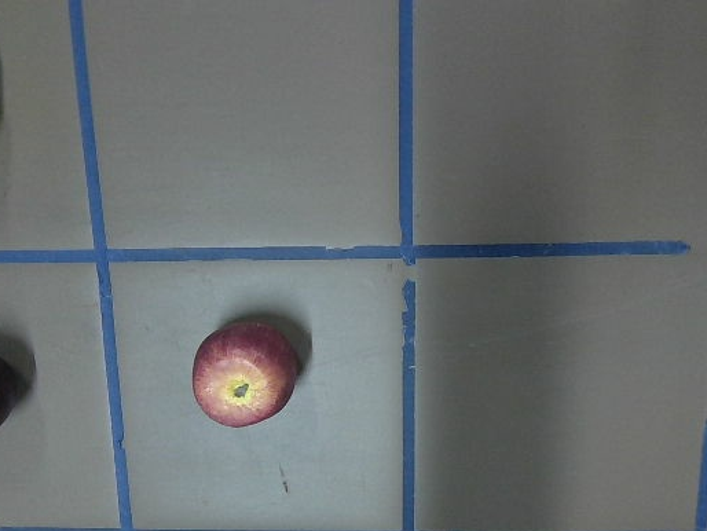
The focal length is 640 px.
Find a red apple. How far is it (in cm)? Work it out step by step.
Pixel: (244, 374)
Opposite edges: (193, 374), (299, 374)
Apparent size = 299 - 193 = 106 px
Actual size ≈ 7.6 cm
Depth = focal length · actual size / apparent size = 640 · 7.6 / 106 = 45.9 cm
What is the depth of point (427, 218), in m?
0.482
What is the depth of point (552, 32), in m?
0.452
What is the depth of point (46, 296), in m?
0.508
